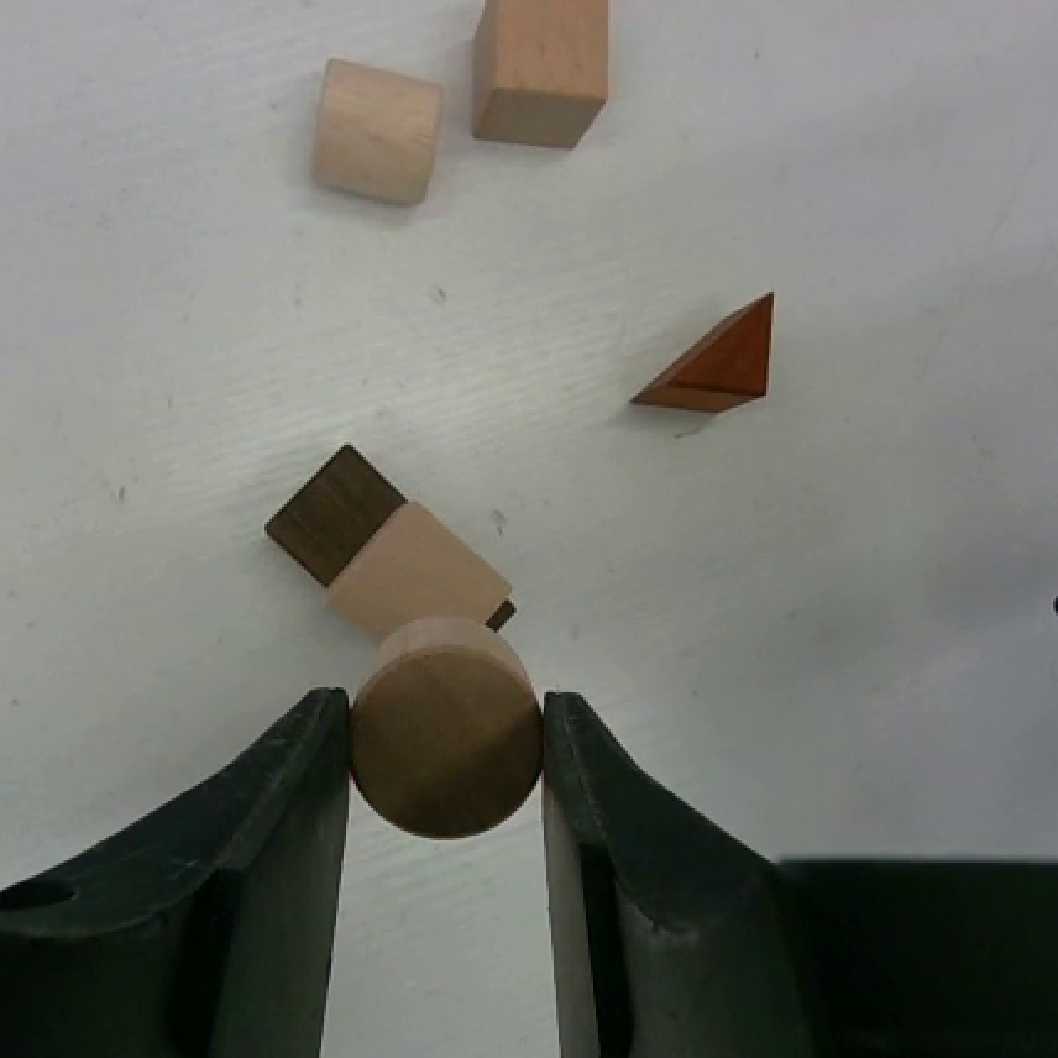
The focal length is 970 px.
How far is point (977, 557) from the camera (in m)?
0.319
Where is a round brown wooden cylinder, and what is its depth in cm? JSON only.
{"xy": [443, 710], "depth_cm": 14.2}
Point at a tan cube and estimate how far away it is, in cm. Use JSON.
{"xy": [542, 50], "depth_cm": 24.2}
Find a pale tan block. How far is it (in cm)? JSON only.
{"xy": [416, 569], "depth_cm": 21.2}
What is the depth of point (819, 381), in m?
0.296
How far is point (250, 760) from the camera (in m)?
0.114
